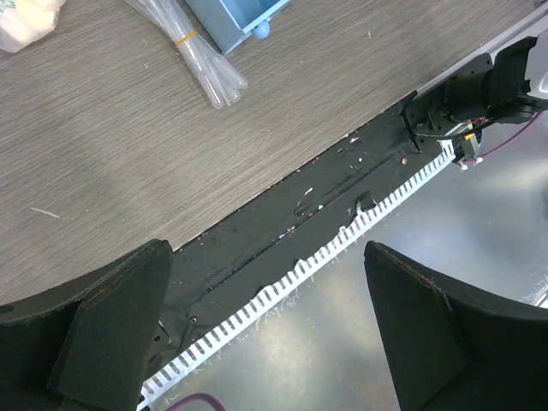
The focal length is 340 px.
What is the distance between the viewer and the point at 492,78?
40.7 cm

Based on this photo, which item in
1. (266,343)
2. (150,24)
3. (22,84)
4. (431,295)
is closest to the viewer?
(431,295)

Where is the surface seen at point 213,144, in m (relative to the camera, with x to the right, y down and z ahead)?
(-0.067, -0.069, 0.366)

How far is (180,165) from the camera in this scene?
35.4cm

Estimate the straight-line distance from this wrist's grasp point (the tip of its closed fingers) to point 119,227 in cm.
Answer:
24.1

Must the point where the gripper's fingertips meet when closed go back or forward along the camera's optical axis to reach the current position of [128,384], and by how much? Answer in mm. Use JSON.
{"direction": "back", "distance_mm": 44}

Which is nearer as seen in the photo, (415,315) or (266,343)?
(415,315)

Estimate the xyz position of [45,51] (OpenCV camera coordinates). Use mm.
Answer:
(-203, -138, 295)

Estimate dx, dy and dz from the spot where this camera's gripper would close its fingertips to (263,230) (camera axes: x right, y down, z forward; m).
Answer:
(-0.010, 0.010, 0.252)

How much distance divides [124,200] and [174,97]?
11.7 centimetres

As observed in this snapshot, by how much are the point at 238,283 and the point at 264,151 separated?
157 mm

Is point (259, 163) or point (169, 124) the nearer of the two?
point (169, 124)

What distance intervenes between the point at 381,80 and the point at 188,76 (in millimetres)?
257

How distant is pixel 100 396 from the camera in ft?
0.289

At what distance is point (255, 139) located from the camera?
385 millimetres

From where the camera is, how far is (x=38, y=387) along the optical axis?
0.066m

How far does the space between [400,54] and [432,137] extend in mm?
124

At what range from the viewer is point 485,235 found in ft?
1.896

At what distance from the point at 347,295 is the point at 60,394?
0.427m

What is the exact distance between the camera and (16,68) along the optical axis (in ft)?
0.943

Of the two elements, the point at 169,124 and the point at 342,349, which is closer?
the point at 169,124

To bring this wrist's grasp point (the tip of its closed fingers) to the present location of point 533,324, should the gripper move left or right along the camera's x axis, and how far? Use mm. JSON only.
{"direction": "right", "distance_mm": 47}

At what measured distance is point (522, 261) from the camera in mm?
631

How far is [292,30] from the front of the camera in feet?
1.276

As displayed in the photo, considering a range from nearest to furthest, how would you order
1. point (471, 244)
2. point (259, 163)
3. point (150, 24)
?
point (150, 24), point (259, 163), point (471, 244)

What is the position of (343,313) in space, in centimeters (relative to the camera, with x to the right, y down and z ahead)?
(9.6, 14.8, 46.5)

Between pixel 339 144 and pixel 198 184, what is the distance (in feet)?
0.619
